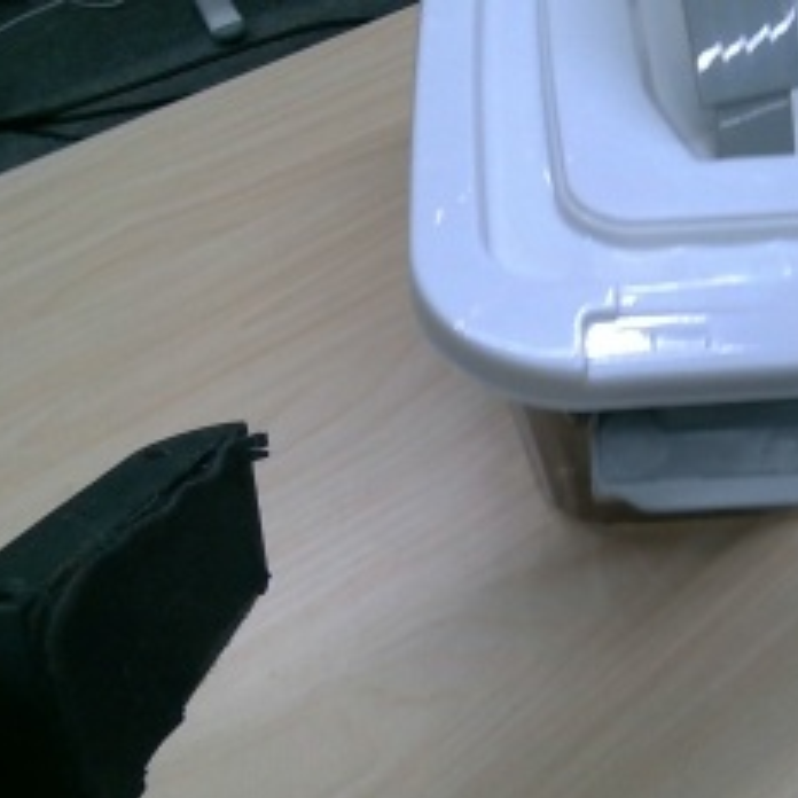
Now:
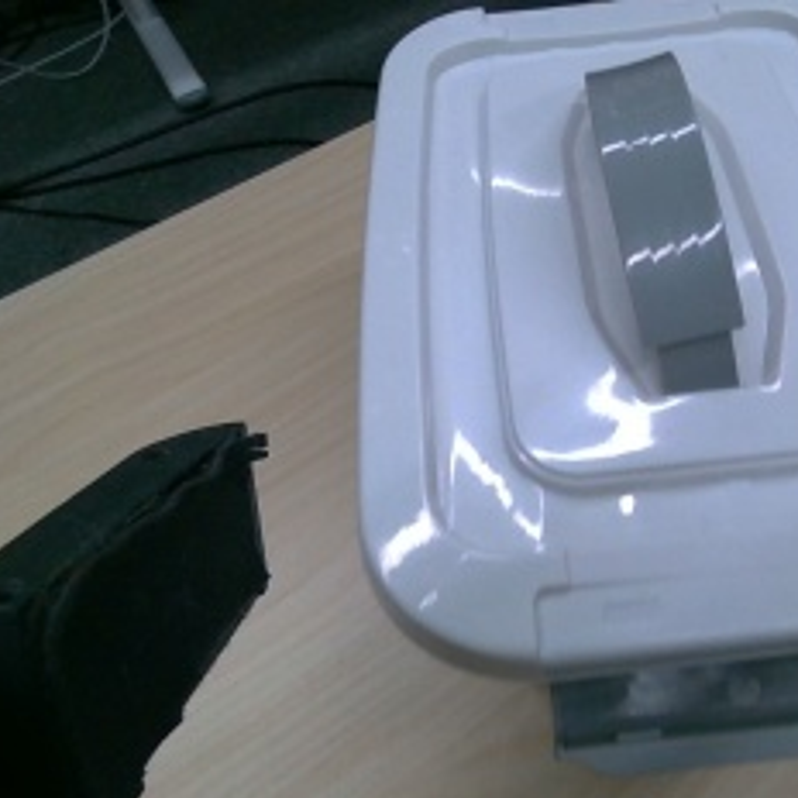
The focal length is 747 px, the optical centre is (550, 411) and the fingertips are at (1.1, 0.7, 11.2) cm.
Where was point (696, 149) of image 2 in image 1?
out of view
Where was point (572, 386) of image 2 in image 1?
[625, 148]
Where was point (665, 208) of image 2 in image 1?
out of view
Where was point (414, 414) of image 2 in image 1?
[467, 168]
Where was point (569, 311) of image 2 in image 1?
[624, 87]
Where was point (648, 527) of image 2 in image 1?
[697, 273]
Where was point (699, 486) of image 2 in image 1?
[750, 242]
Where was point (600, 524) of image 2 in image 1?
[649, 270]
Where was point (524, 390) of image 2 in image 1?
[576, 148]
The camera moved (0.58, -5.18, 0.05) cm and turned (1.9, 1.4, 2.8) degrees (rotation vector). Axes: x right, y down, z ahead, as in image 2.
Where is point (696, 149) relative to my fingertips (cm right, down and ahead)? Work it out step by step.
In image 1: out of view, so can't triangulate
Depth by eye ≈ 18.9 cm
Right of the camera = (x - centre x) · depth / focal length = (696 - 550) · 18.9 / 747 = 3.7 cm
Down from the camera = (y - centre y) · depth / focal length = (149 - 411) · 18.9 / 747 = -6.6 cm
Offset = (right, down, depth) - fingertips = (3.7, -6.6, 18.9) - (1.1, 0.7, 11.2) = (2.6, -7.3, 7.7) cm
Would closing now pinch that exact spot? no
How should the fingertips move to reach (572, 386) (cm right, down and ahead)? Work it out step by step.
In image 1: (625, 148)
Lens distortion: small
With the camera's turn undone = (625, 148) rotated by (-1.9, -1.4, -2.8) degrees = (594, 173)
Shift in y = 173 - 386 = -213 px
Pixels from centre = 173 - 411 = -238 px
Depth = (focal length · move down - pixels from centre · move ahead) / shift = (747 · (-5.18) - (-238) · 0.05) / (-213) = (-3869.46 - (-11.9)) / (-213) = -3857.56 / (-213) = 18.1 cm
Right of the camera = (x - centre x) · depth / focal length = (572 - 550) · 18.1 / 747 = 0.5 cm
Down from the camera = (y - centre y) · depth / focal length = (386 - 411) · 18.1 / 747 = -0.6 cm
Offset = (right, down, depth) - fingertips = (0.5, -0.6, 18.1) - (1.1, 0.7, 11.2) = (-0.6, -1.3, 6.9) cm
Would closing now pinch that exact spot? no
